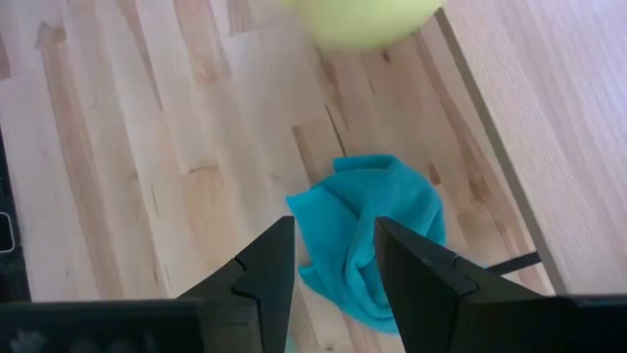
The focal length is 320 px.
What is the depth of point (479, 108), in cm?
20.3
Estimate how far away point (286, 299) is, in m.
0.083
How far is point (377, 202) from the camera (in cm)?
27.6
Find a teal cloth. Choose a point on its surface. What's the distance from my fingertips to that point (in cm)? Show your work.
Where the fingertips would meet: at (342, 229), depth ≈ 10.9 cm
Teal cloth: at (373, 189), depth ≈ 28.1 cm
Forward = object depth − fingertip depth = 28.1 − 10.9 = 17.2 cm
Right of the fingertips ≈ 4.4 cm
Down from the fingertips ≈ -0.5 cm
Straight-line distance = √(forward² + right² + down²) = √(17.2² + 4.4² + (-0.5)²) = 17.8 cm
